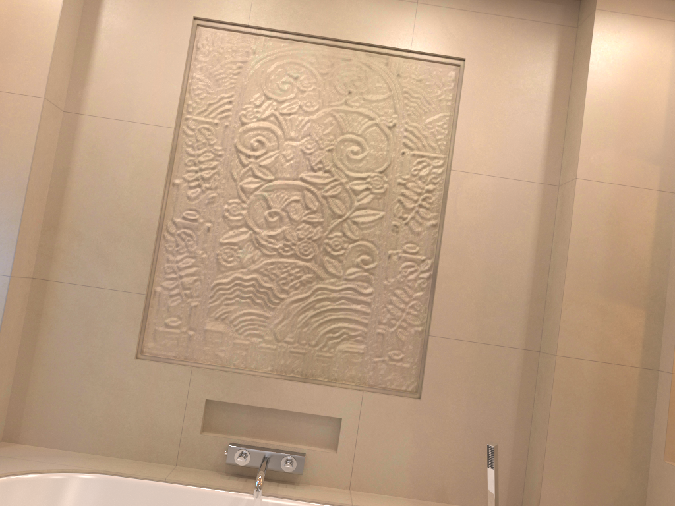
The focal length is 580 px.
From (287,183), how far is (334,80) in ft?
1.48

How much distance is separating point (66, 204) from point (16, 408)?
0.77 meters

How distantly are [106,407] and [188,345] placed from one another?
36cm

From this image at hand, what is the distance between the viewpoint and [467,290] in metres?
2.21

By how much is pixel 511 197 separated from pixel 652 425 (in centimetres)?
95

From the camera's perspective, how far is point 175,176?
2.24 metres

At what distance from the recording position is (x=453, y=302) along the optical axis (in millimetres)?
2209

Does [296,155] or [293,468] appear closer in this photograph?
[293,468]

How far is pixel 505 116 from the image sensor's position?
2271mm

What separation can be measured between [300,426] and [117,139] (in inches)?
50.7

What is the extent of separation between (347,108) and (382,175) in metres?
0.30

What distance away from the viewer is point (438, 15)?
2.29m

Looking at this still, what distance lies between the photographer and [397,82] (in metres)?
2.30

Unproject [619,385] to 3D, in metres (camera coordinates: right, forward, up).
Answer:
(0.99, 2.05, -0.47)

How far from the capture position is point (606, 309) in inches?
81.6

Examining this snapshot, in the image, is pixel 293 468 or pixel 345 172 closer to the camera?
pixel 293 468

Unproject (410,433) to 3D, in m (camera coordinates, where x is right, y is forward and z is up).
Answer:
(0.27, 2.17, -0.67)

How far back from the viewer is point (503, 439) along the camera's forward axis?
217 cm

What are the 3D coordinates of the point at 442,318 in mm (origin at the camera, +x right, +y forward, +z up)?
(396, 2203, -247)

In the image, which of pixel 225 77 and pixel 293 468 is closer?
pixel 293 468

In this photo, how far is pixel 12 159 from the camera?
205cm
